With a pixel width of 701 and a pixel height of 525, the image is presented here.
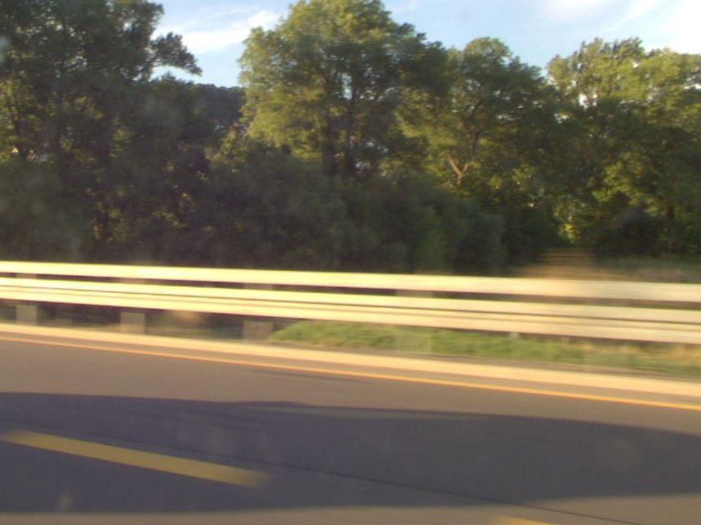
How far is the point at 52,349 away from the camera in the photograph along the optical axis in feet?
31.4

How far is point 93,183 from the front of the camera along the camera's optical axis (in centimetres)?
6682

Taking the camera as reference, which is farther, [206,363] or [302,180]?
[302,180]

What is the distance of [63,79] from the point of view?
6207cm

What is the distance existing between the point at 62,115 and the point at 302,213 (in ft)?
69.7

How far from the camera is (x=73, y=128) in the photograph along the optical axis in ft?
206

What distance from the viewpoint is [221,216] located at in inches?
2680

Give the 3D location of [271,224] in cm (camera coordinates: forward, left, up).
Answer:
(6832, 675, 308)

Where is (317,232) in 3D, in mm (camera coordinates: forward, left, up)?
(68130, 2943, 2435)

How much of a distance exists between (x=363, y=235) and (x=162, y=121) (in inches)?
832

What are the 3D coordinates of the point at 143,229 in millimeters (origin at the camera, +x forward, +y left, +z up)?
(68603, 18139, 2697)

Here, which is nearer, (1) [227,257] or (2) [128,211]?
(1) [227,257]

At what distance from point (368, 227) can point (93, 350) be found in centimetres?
6972

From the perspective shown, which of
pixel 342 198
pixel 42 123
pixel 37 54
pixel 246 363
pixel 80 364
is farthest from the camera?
pixel 342 198

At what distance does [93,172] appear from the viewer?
6622 centimetres

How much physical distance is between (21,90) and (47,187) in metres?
9.59

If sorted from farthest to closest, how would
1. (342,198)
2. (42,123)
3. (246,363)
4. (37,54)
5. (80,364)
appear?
1. (342,198)
2. (42,123)
3. (37,54)
4. (246,363)
5. (80,364)

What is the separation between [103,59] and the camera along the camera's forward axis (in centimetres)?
6478

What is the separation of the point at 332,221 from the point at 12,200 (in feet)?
92.9

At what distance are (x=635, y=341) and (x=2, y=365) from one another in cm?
652

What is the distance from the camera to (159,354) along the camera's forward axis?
31.0 ft

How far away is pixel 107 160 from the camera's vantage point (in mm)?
68802

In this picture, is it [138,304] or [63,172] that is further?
[63,172]
